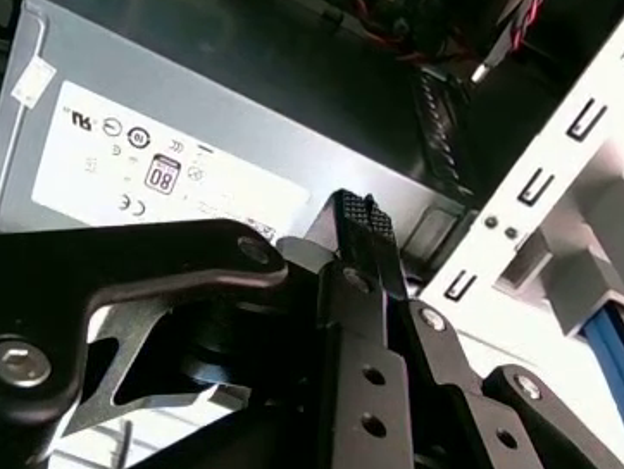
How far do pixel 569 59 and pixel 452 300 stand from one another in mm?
76

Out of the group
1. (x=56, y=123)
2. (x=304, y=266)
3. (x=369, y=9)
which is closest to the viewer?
(x=304, y=266)

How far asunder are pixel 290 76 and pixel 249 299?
0.455 feet

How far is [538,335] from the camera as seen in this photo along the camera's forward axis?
42.9 centimetres

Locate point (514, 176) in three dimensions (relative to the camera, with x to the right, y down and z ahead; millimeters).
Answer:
(56, -16, 189)

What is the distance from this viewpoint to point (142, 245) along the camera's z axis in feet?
0.330

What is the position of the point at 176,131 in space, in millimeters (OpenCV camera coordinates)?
(-40, -30, 203)

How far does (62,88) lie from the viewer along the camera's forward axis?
7.81 inches

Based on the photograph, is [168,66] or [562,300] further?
[562,300]

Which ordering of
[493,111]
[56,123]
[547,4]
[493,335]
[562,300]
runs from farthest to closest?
[493,335] > [562,300] > [493,111] > [56,123] > [547,4]

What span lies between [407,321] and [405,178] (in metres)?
0.091

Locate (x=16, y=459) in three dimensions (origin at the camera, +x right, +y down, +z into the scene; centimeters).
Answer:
(-3.0, 2.3, 6.8)

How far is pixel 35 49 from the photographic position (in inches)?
7.61

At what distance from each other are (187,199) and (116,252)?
119 mm

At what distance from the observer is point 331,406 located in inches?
3.25

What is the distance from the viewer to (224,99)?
0.651ft

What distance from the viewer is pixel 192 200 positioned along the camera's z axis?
0.703 feet

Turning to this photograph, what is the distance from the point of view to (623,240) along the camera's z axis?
341mm

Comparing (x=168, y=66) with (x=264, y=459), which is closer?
(x=264, y=459)

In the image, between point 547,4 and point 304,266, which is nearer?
point 304,266

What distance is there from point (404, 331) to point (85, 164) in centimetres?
12.9

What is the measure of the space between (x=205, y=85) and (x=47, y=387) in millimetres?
139

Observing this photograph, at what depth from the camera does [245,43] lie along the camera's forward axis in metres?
0.238
